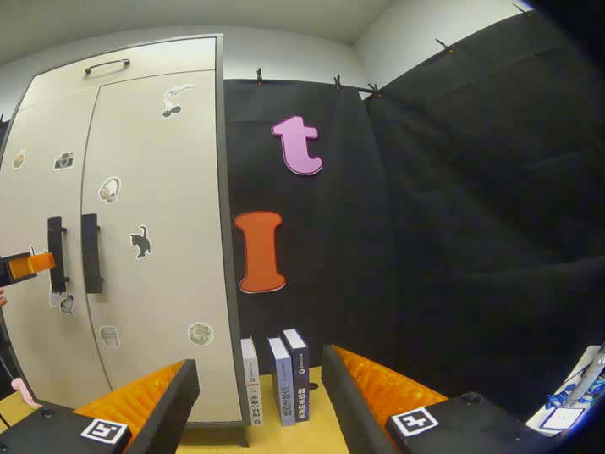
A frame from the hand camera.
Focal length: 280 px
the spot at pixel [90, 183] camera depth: 35.6 cm.
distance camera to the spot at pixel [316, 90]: 109.7 cm.
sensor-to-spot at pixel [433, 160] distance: 91.1 cm.
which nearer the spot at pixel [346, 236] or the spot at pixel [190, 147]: The spot at pixel [190, 147].
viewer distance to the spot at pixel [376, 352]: 100.1 cm.
